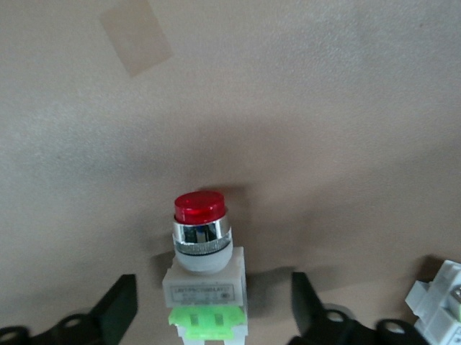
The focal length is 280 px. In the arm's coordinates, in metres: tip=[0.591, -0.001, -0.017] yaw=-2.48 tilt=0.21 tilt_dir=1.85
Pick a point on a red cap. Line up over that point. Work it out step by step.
Red cap: at (199, 208)
Spot straight below the gripper: (215, 280)
Gap right in the image ≈ -0.001 m
Gap up in the image ≈ 0.058 m
Image right, in the arm's axes = (cos(yaw), sin(yaw)) = (cos(-2.48), sin(-2.48)) = (-0.789, -0.614)
Image up, in the arm's axes = (-sin(yaw), cos(yaw)) = (0.614, -0.789)
Move = gap right × image right + gap up × image up = -0.001 × (-0.789, -0.614) + 0.058 × (0.614, -0.789) = (0.036, -0.045) m
New position = tip + move = (0.591, -0.001) + (0.036, -0.045) = (0.627, -0.046) m
Distance to move = √(0.036² + (-0.045)²) = 0.058 m
Lined up to begin with (within 0.02 m)? 0.058 ≥ 0.02, so no
